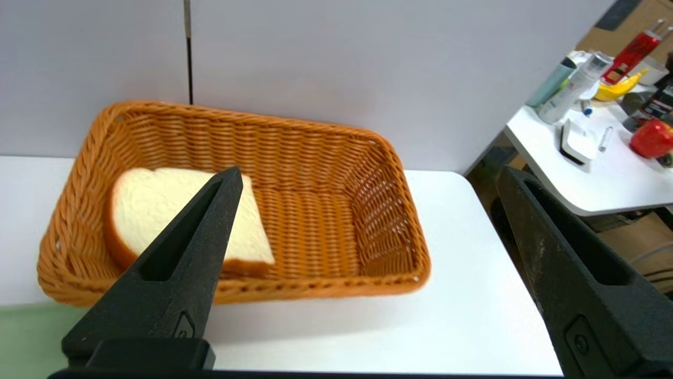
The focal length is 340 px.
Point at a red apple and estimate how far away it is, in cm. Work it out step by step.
Position in the image: (652, 139)
Opposite edges: (650, 120), (650, 158)
Span in pixels = 158 - 120 = 38 px
Physical span ~ 8.4 cm
Distance = focal length * physical span / span in pixels = 340 * 8.4 / 38 = 75.2 cm
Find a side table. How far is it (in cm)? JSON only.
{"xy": [594, 178], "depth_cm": 64.8}
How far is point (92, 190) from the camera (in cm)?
26.7
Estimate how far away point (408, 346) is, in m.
0.341
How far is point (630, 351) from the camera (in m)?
0.062
